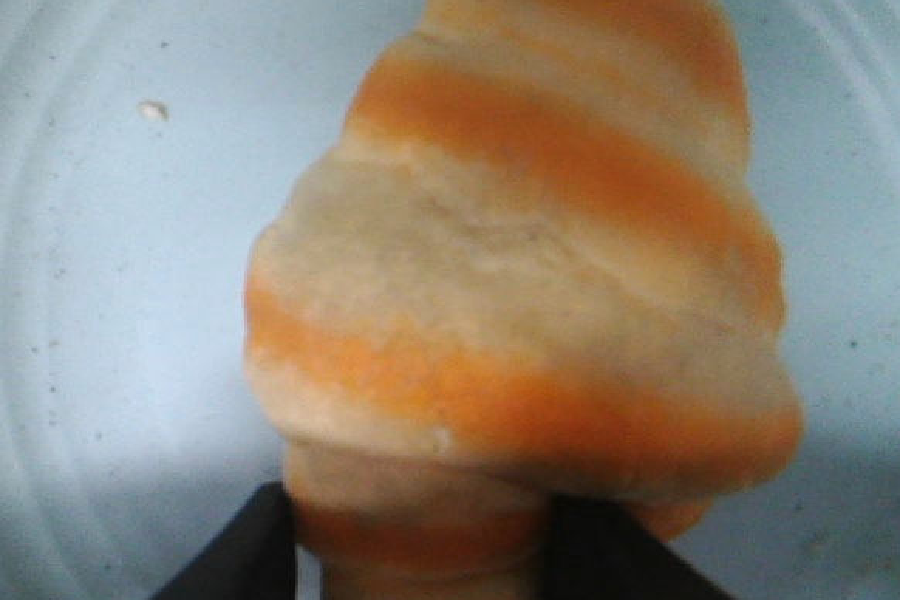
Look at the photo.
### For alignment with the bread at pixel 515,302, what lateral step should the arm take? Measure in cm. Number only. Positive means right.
1.0

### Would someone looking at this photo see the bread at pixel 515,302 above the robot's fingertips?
yes

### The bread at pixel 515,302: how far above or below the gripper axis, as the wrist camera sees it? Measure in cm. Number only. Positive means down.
-4.3

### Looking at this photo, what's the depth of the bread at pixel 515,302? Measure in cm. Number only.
8.8

